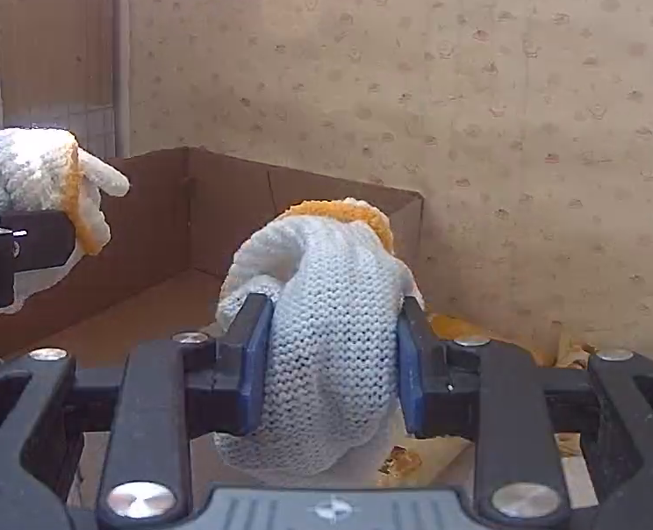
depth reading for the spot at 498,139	42.0cm.
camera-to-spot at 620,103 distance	37.1cm.
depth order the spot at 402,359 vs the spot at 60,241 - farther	The spot at 60,241.
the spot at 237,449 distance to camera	12.2cm.
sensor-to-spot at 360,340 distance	12.2cm.
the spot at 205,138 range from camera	54.4cm.
